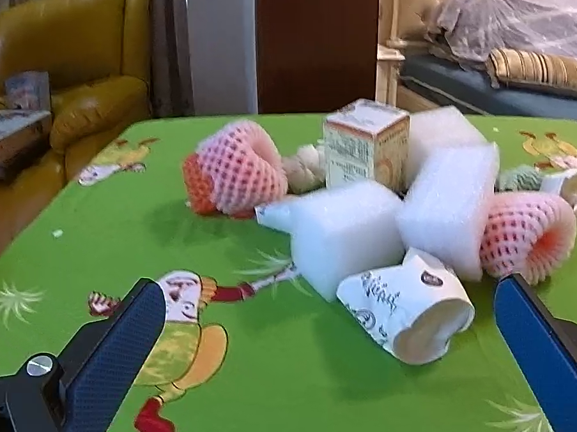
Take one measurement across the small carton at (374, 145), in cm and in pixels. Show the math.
True size ≈ 7.1 cm
Edges: (322, 143), (408, 147)
Apparent size = √((408 − 322)² + (147 − 143)²) = 86 px
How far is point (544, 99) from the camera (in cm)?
126.8
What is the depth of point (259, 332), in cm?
23.6
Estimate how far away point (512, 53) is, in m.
1.421
